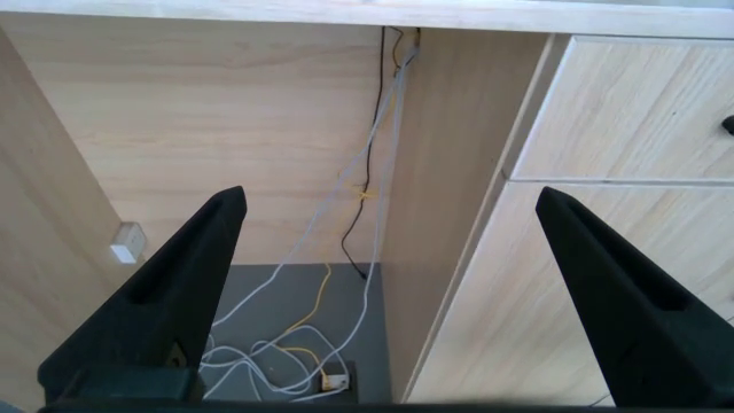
**Depth reading at pixel (346, 185)?
A) 0.22 m
B) 0.36 m
C) 0.58 m
D) 0.95 m**
D)

**Let me check the distance from pixel (512, 75) to pixel (78, 64).
A) 0.78 m
B) 3.70 m
C) 1.70 m**
A)

**Is pixel (377, 348) further back in the scene than pixel (78, 64)?
A) Yes
B) No**
A)

**Depth-wise, pixel (512, 75) or pixel (635, 302): which comes first?
A) pixel (635, 302)
B) pixel (512, 75)**
A)

**Along the viewing direction, how far away is pixel (296, 256)?
A) 1.16 m
B) 4.70 m
C) 9.44 m
D) 2.34 m**
A)

